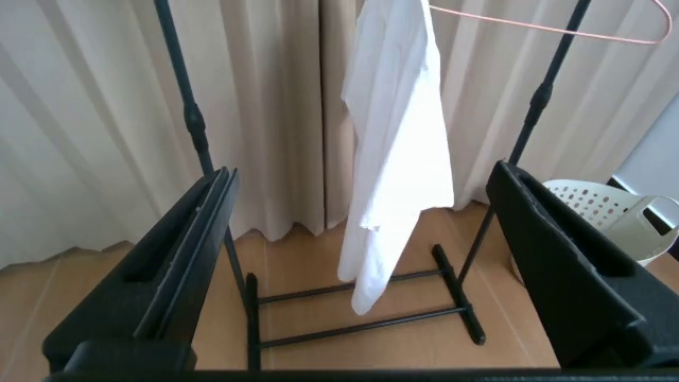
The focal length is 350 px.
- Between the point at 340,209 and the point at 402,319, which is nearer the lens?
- Pretty sure it's the point at 402,319.
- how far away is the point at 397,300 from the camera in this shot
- The depth is 4.1 feet.
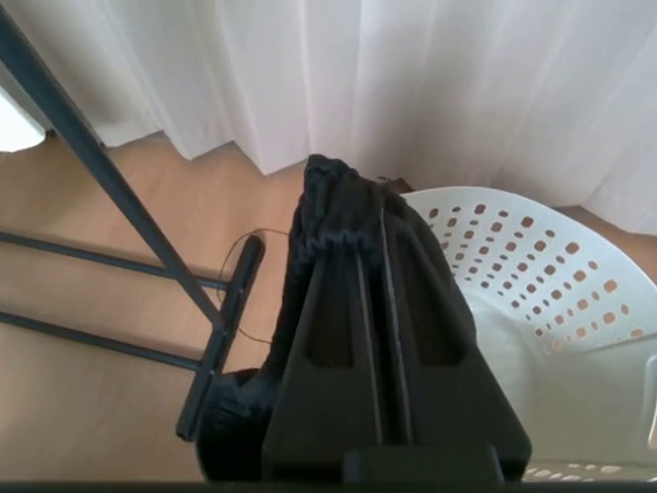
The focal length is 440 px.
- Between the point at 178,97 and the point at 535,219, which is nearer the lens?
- Pretty sure it's the point at 535,219.
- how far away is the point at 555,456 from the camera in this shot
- The depth is 1.9 feet.
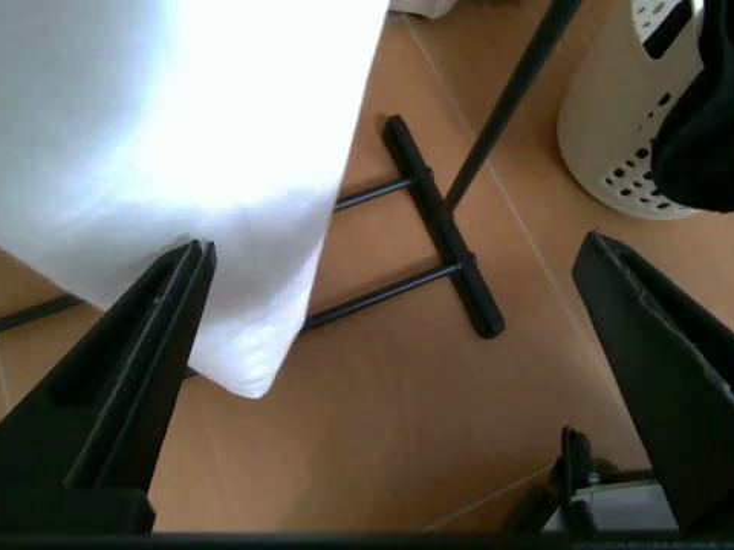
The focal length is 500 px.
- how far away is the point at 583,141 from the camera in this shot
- The depth is 2.6 feet.
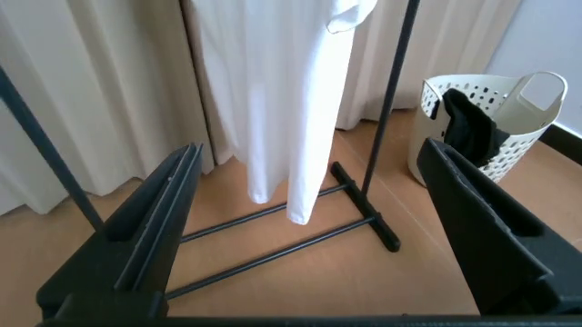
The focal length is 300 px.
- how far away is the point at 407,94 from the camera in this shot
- The depth is 4.6 feet.
